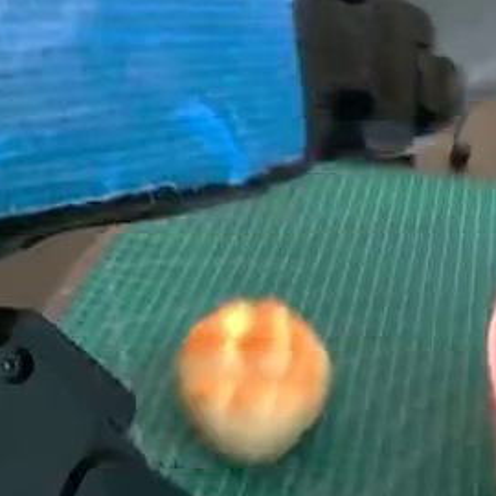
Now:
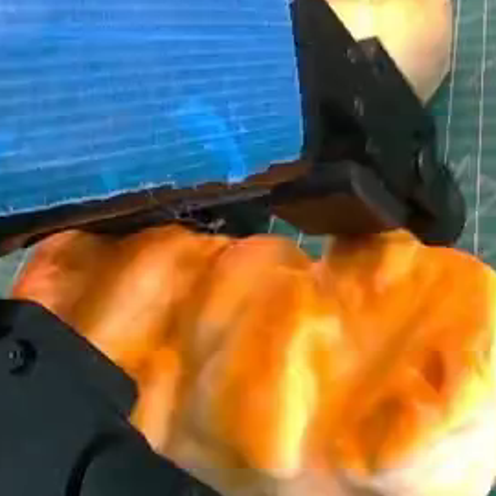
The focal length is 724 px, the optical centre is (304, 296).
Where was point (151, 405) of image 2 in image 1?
out of view
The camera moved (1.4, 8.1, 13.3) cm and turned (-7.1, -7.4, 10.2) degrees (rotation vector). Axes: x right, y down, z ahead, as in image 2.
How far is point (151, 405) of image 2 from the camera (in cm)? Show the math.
Match in image 1: out of view, so can't triangulate
Depth ≈ 12.0 cm
